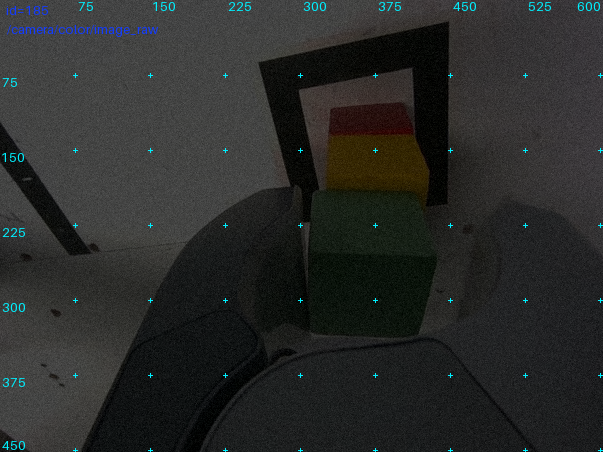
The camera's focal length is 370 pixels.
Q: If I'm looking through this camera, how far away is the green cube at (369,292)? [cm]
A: 12.0 cm
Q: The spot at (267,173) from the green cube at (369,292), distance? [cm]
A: 13.5 cm
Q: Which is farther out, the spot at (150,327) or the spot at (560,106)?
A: the spot at (560,106)
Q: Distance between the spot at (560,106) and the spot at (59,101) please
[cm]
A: 28.4 cm
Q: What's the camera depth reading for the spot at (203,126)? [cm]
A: 22.1 cm
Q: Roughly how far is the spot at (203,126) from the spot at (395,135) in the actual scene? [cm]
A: 11.4 cm
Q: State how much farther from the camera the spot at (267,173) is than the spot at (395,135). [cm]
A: 6.5 cm
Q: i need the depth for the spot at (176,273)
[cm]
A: 8.7 cm
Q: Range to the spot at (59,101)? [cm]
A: 21.9 cm
